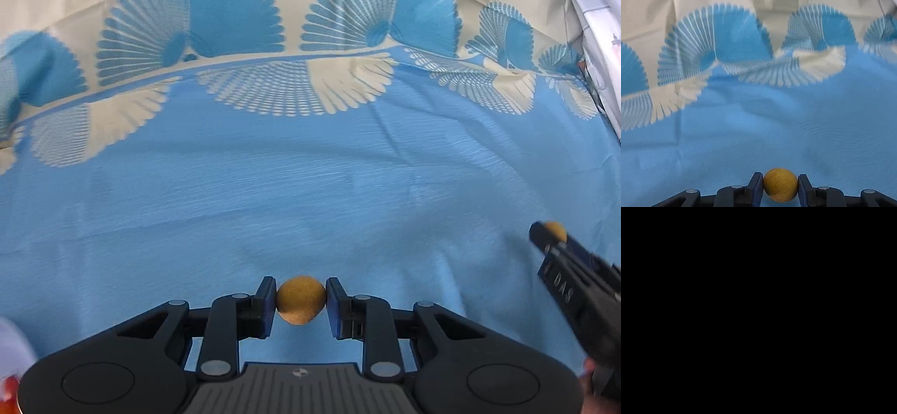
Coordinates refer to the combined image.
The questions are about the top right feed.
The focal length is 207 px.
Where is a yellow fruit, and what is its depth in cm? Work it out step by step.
Location: (780, 188)
Edge pixels: (779, 167), (782, 202)
Span in pixels = sqrt((782 - 779)**2 + (202 - 167)**2) = 35 px
Actual span ~ 2.3 cm
Distance from the camera = focal length * actual span / span in pixels = 207 * 2.3 / 35 = 13.6 cm
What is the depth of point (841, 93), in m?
0.310
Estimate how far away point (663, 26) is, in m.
0.346
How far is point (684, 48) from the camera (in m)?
0.381
